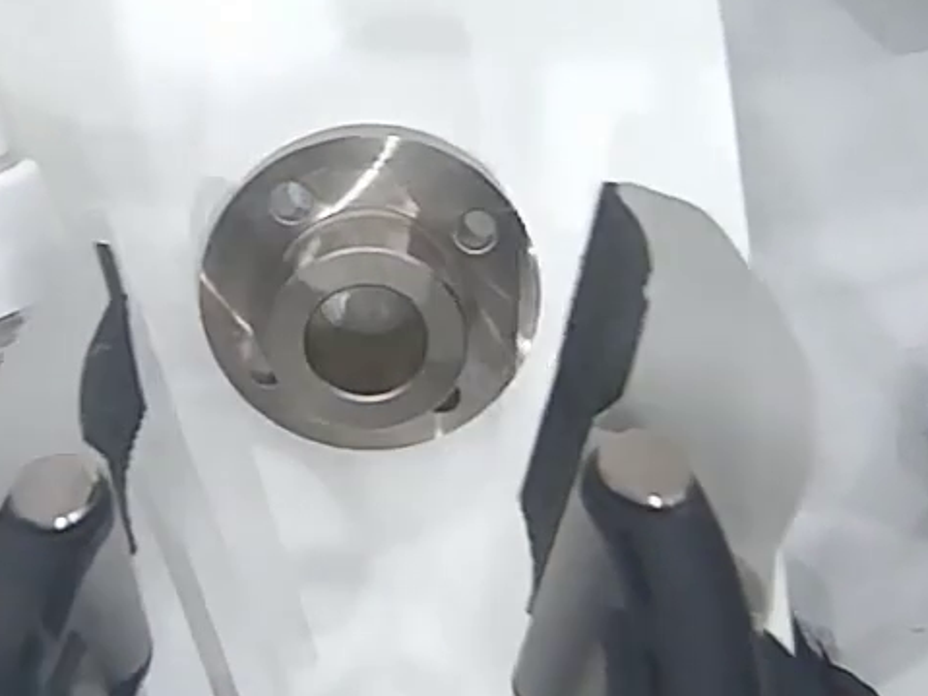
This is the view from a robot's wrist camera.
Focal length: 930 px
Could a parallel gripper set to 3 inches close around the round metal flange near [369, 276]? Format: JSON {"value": true}
